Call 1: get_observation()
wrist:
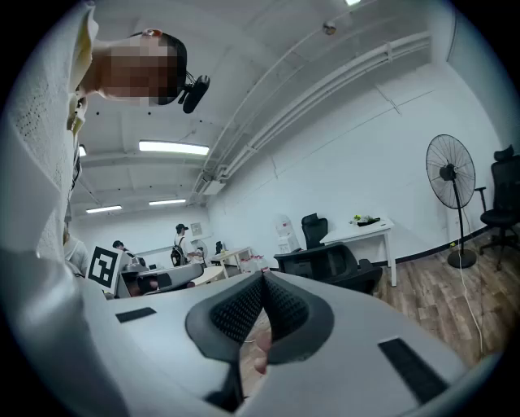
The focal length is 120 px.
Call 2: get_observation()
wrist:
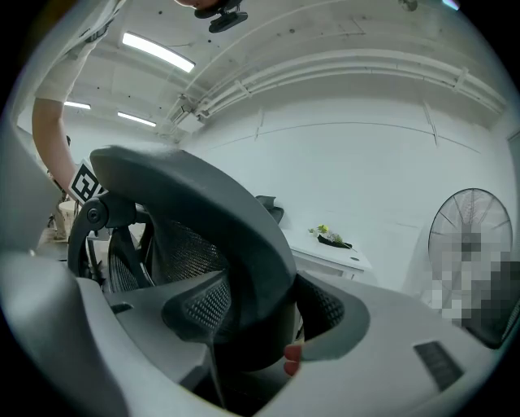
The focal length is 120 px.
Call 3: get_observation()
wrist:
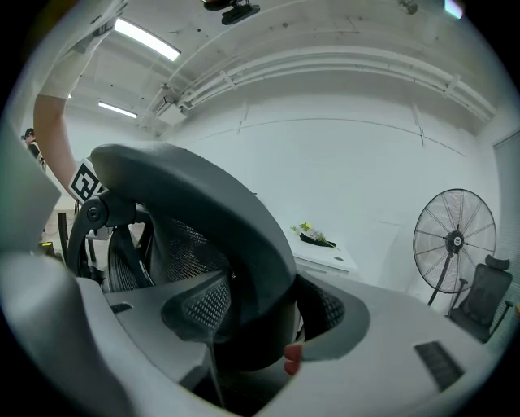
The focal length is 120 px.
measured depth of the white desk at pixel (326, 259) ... 74 centimetres
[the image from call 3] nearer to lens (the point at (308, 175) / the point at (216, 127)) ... the point at (308, 175)
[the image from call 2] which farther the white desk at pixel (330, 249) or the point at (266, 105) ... the point at (266, 105)
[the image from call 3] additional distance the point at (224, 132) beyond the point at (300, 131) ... 63 centimetres
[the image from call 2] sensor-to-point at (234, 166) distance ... 222 centimetres
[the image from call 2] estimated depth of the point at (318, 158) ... 140 centimetres
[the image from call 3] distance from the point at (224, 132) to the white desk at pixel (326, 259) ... 247 centimetres
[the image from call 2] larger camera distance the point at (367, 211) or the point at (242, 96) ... the point at (242, 96)
